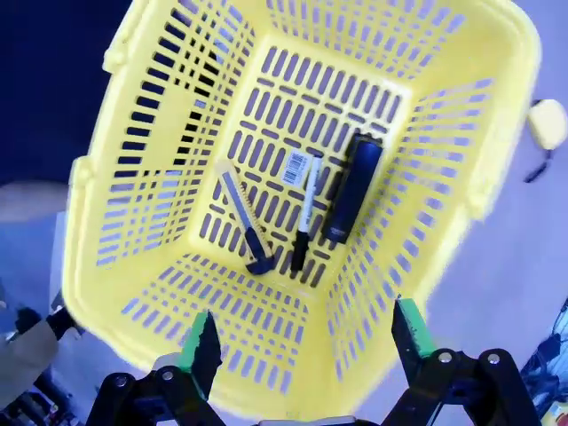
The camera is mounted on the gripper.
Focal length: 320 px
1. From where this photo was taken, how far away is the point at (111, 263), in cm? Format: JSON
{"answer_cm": 26.6}
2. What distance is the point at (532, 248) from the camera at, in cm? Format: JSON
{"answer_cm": 33.9}
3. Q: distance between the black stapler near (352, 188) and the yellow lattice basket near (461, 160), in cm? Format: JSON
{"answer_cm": 13.2}
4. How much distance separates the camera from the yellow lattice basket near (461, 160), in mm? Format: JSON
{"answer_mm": 185}
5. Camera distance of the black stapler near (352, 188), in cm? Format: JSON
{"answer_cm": 30.8}
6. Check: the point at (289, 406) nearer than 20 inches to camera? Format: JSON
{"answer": true}
